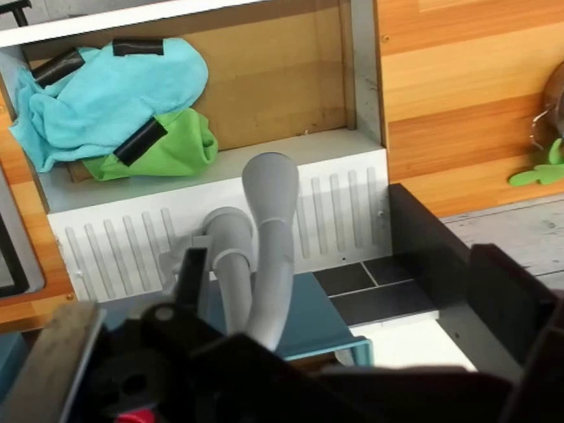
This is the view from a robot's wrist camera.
sensor-to-point at <485, 142> distance: 46 cm
the point at <558, 133> observed depth: 44 cm
spatial distance the point at <31, 383> to the point at <430, 272>: 37 cm
sensor-to-point at <82, 95> distance: 45 cm
farther of the point at <31, 383> and the point at <519, 141>: the point at <519, 141>
camera-to-point at <528, 43> distance: 42 cm
dist the point at <528, 43> to the point at <558, 133>: 8 cm
